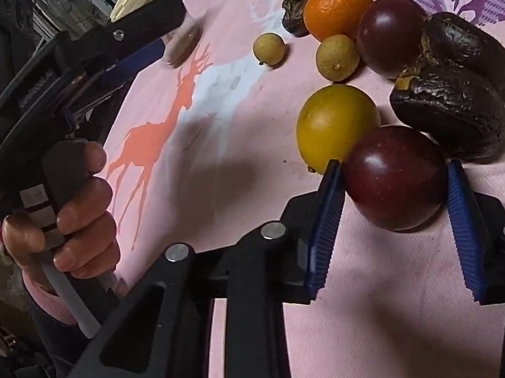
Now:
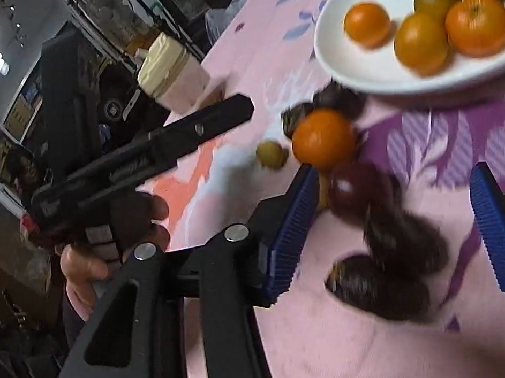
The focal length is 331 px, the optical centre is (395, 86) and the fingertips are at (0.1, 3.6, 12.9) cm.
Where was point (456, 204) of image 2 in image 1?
out of view
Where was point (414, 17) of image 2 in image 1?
out of view
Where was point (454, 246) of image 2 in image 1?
out of view
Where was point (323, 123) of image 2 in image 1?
out of view
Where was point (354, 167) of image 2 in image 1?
[389, 2]
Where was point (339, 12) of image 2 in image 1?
out of view
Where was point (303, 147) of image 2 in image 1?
[319, 10]
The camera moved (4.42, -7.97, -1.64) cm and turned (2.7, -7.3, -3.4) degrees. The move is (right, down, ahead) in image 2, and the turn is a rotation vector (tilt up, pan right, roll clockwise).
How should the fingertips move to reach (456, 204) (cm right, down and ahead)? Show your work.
Match in image 1: out of view, so can't triangulate
Depth: about 16.9 cm
Right of the camera: about 3.3 cm
Down from the camera: about 6.4 cm
Offset = (right, down, depth) - fingertips = (3.3, 6.4, 16.9) - (0.1, 3.6, 12.9) = (3.2, 2.8, 4.0) cm
Between the fingers? no
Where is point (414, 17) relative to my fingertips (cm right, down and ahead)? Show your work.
Match in image 1: out of view, so can't triangulate
Depth: about 21.6 cm
Right of the camera = (x - centre x) * depth / focal length = (414 - 395) * 21.6 / 331 = 1.2 cm
Down from the camera = (y - centre y) * depth / focal length = (17 - 86) * 21.6 / 331 = -4.5 cm
Offset = (right, down, depth) - fingertips = (1.2, -4.5, 21.6) - (0.1, 3.6, 12.9) = (1.1, -8.1, 8.7) cm
Between the fingers? no
